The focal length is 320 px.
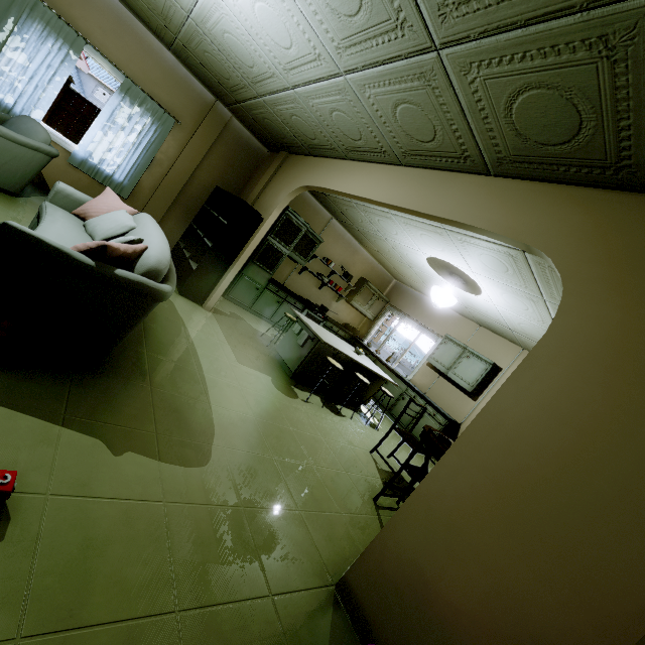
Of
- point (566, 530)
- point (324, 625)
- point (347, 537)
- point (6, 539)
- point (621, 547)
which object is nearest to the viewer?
point (6, 539)

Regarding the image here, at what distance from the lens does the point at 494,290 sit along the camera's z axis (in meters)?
4.59

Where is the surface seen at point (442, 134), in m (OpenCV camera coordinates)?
(0.89, -1.40, 2.39)

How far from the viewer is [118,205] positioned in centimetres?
315

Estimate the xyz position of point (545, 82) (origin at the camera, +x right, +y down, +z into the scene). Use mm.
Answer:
(1082, -1165, 1563)

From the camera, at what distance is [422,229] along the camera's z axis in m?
4.34

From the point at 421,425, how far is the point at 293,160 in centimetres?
541

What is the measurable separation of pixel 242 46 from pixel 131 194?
3.33 m

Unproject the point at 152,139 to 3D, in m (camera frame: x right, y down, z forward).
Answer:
(-2.75, -2.96, 5.22)

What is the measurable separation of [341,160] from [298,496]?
12.4 ft

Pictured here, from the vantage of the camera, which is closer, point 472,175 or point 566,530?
point 566,530

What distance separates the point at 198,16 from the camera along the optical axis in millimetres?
3311

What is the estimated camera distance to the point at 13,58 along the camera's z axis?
419cm

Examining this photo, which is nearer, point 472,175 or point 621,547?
point 621,547

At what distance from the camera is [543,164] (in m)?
2.02

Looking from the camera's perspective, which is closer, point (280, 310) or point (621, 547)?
point (621, 547)

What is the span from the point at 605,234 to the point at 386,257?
18.7ft

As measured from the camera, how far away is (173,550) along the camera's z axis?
1.47 meters

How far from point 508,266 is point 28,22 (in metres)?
6.66

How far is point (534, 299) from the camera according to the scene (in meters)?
3.93

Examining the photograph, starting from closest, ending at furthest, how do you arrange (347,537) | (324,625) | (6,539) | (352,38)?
(6,539) < (324,625) < (352,38) < (347,537)

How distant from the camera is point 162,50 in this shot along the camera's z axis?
4855mm

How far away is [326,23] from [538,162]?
1.69 m
